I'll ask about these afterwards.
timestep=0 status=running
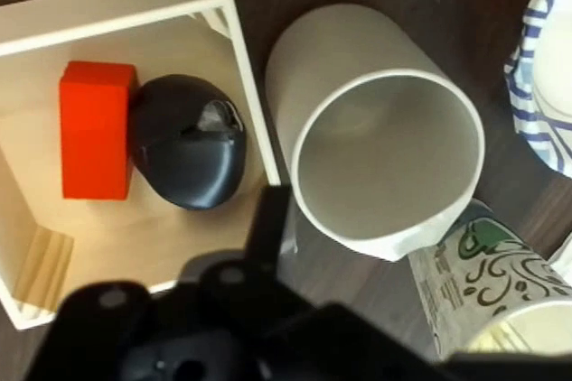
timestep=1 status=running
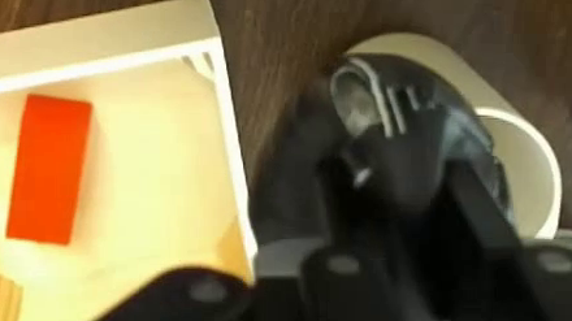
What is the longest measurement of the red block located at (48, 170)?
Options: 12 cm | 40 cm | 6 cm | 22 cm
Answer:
6 cm
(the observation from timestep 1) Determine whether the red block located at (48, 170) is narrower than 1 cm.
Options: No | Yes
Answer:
No
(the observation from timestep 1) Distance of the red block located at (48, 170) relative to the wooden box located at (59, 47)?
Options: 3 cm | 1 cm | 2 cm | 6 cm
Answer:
6 cm
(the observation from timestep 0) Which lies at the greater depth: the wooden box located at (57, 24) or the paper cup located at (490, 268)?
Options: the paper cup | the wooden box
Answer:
the paper cup
